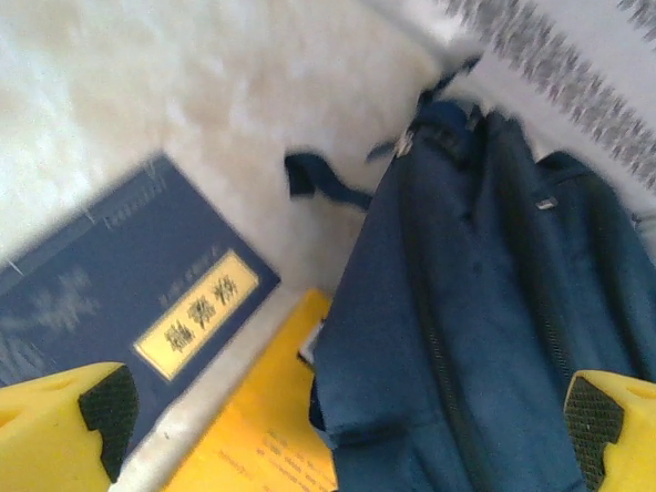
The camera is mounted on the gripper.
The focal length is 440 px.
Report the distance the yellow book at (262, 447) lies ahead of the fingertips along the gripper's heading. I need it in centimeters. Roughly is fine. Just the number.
14
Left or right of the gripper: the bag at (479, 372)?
right
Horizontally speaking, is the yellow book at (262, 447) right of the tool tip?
No
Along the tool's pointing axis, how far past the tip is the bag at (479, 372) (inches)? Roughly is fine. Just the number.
4
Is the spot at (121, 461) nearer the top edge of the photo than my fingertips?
No
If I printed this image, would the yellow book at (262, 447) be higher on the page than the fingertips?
No
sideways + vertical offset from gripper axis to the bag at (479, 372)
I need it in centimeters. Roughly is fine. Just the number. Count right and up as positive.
(7, -9)
